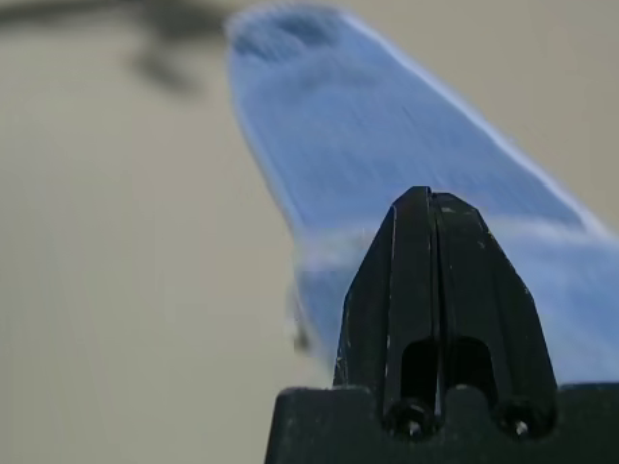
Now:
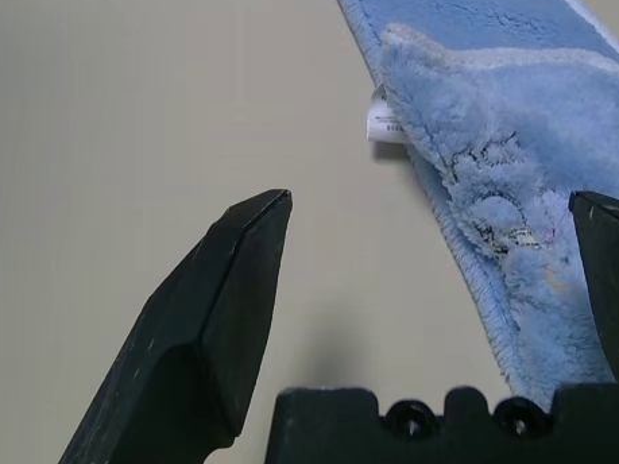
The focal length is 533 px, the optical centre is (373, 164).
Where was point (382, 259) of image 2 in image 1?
out of view
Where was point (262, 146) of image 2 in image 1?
[191, 369]
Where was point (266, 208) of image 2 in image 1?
on the gripper
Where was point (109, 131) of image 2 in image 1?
[18, 374]
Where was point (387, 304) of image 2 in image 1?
out of view
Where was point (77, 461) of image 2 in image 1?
on the gripper
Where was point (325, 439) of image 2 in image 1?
on the gripper
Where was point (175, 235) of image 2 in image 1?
out of view
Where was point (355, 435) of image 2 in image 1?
on the gripper
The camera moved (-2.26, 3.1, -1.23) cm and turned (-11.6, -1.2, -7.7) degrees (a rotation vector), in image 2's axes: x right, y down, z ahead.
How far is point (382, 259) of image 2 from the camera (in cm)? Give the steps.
Match in image 1: out of view, so can't triangulate
Depth ~ 18.1 cm
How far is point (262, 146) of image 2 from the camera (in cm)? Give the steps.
Match in image 1: (191, 369)
Lens distortion: small
With the camera's turn undone = (191, 369) rotated by (11.6, 1.2, 7.7) degrees = (195, 228)
Disparity in y = 228 - 146 = 82 px
Pixels from centre = 228 - 164 = 64 px
Depth = (focal length * move down - pixels from centre * move ahead) / disparity = (533 * 3.1 - 64 * (-1.23)) / 82 = (1652.3 - (-78.72)) / 82 = 1731.02 / 82 = 21.1 cm
